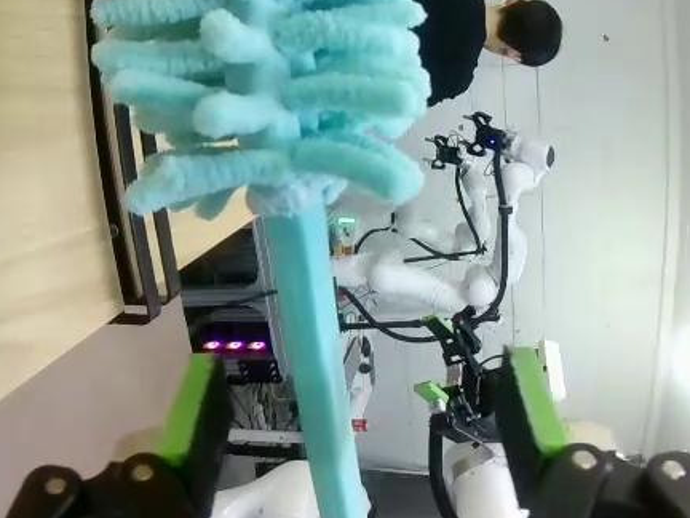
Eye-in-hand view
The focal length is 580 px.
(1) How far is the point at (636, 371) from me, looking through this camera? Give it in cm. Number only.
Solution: 449.5
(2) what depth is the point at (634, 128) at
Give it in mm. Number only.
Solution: 4067
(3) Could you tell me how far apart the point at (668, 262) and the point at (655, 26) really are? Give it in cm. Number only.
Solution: 192.8
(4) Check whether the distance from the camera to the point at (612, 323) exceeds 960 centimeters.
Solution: No
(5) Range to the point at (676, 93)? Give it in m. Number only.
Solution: 3.889
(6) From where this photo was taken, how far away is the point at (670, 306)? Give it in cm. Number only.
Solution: 427.2
